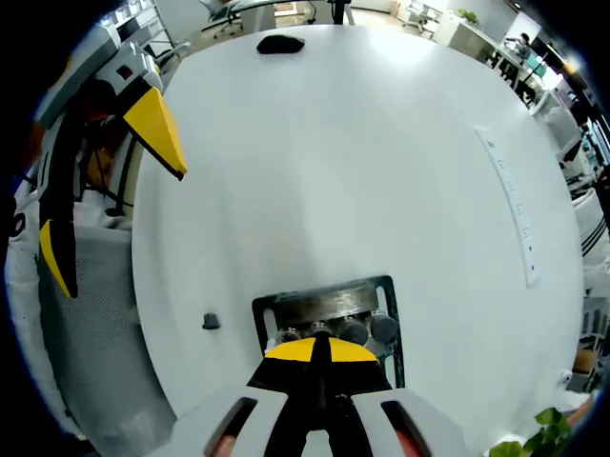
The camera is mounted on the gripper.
The camera sees the spot at pixel (392,230) at a depth of 8 in.
Of the spot at pixel (182,258) and the spot at pixel (457,151), nearest the camera position is the spot at pixel (182,258).
Measured from the camera, the spot at pixel (349,180) is 8 in away.
The camera depth at the spot at pixel (259,289) is 7 in.
Measured from the camera, the spot at pixel (424,265) is 8 in away.
From the lens, the spot at pixel (213,237) is about 8 in away.
